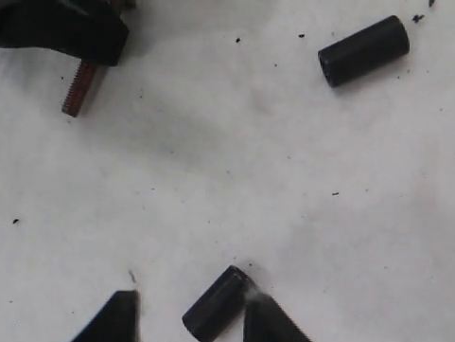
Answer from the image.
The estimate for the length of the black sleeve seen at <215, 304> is 3.6 centimeters.
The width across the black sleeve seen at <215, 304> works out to 1.7 centimeters.
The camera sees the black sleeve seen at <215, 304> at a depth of 20.3 centimeters.
